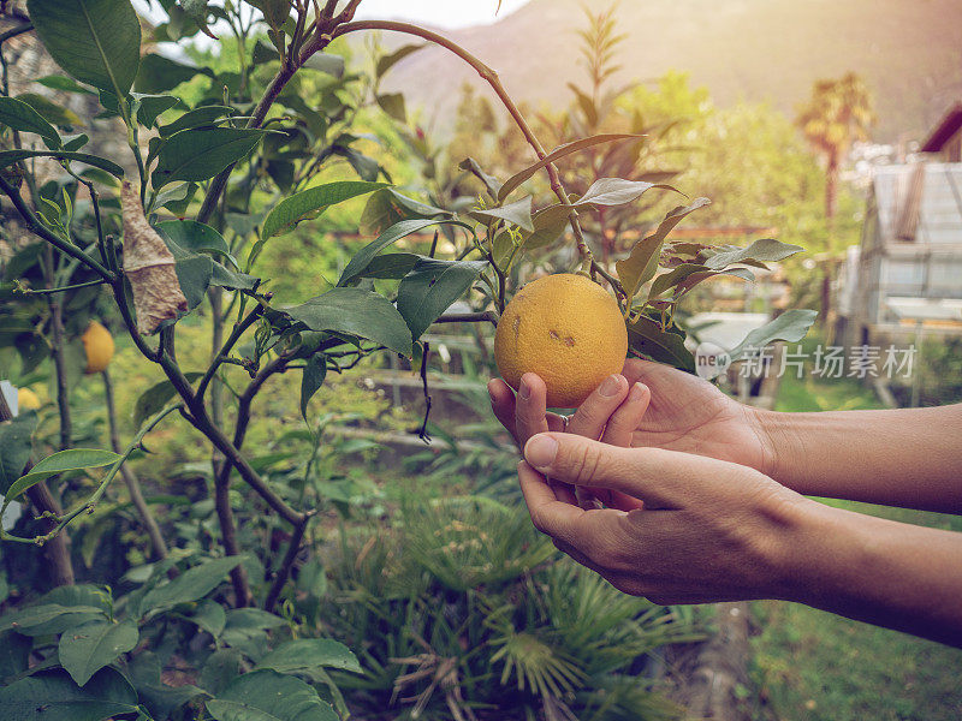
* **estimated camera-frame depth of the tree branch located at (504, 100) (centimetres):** 42.7
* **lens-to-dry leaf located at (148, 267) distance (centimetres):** 34.8
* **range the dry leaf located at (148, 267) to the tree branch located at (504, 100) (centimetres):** 23.0
